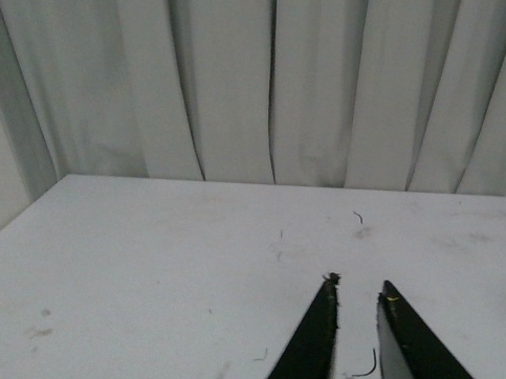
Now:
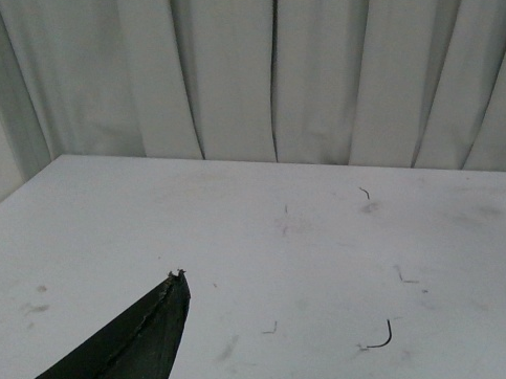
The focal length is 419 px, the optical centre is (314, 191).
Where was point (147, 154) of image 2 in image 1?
[149, 175]
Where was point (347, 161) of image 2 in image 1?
[342, 184]
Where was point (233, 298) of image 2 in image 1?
[226, 325]
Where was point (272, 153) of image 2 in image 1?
[270, 174]
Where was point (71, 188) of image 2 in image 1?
[76, 209]
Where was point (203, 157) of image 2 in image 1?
[203, 178]
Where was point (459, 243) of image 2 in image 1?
[447, 270]
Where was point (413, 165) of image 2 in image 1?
[407, 189]
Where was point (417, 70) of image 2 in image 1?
[410, 100]
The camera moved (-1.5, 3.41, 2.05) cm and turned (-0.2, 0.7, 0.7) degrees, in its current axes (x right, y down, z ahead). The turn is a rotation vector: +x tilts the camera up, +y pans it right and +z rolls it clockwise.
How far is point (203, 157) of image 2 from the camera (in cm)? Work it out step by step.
Same point in image 1: (203, 178)
Lens distortion: small
Corrected for the turn = (203, 178) rotated by (0.2, -0.7, -0.7) degrees = (197, 178)
Disparity in y = 178 - 157 = 21 px
Pixels from centre = 178 - 191 = -13 px
Depth = (focal length * move down - pixels from centre * move ahead) / disparity = (419 * 3.41 - (-13) * 2.05) / 21 = (1428.79 - (-26.65)) / 21 = 1455.44 / 21 = 69.3 cm
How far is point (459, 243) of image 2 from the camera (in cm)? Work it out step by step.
Same point in image 1: (447, 270)
Lens distortion: small
Corrected for the turn = (447, 270) rotated by (0.2, -0.7, -0.7) degrees = (442, 267)
Disparity in y = 267 - 243 = 24 px
Pixels from centre = 267 - 191 = 76 px
Depth = (focal length * move down - pixels from centre * move ahead) / disparity = (419 * 3.41 - 76 * 2.05) / 24 = (1428.79 - 155.8) / 24 = 1272.99 / 24 = 53.0 cm
